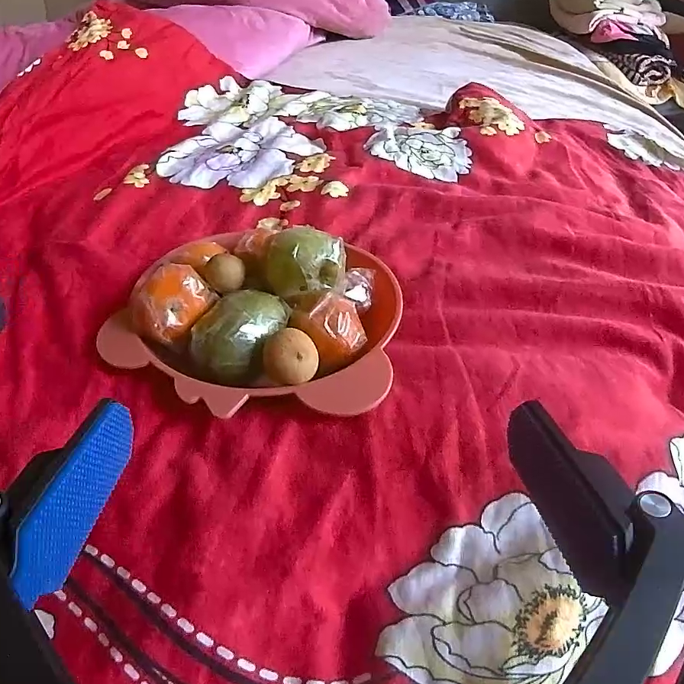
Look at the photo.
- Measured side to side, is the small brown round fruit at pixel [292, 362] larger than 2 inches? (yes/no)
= No.
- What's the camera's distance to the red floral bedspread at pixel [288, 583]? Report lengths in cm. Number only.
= 15.0
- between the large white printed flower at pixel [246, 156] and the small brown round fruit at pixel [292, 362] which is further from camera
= large white printed flower
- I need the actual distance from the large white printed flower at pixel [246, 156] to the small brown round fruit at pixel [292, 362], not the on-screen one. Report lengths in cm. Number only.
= 27.5
